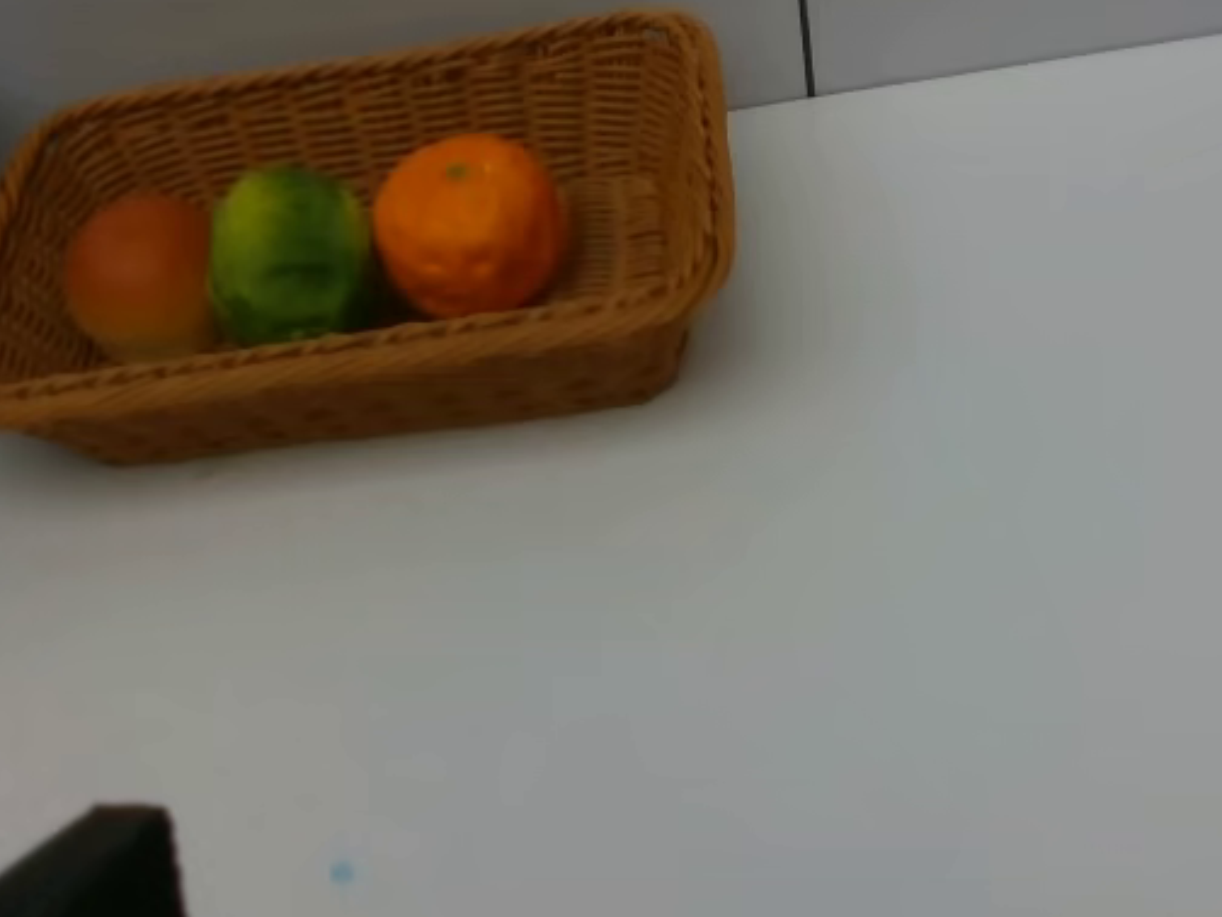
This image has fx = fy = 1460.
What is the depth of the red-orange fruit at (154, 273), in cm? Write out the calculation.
Physical size ≈ 5.5 cm
Edges: (63, 275), (206, 272)
Apparent size = √((206 - 63)² + (275 - 272)²) = 143 px
Distance = focal length · physical size / apparent size = 1460 · 5.5 / 143 = 56.2 cm
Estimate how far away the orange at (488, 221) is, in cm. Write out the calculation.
Physical size ≈ 7.2 cm
Edges: (380, 249), (563, 203)
Apparent size = √((563 - 380)² + (249 - 203)²) = 189 px
Distance = focal length · physical size / apparent size = 1460 · 7.2 / 189 = 55.6 cm
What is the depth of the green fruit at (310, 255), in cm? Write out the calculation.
Physical size ≈ 5.7 cm
Edges: (209, 255), (372, 255)
Apparent size = 372 - 209 = 163 px
Distance = focal length · physical size / apparent size = 1460 · 5.7 / 163 = 51.1 cm
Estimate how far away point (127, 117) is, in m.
0.612
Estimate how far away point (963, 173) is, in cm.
61.5
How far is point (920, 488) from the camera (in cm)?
49.7
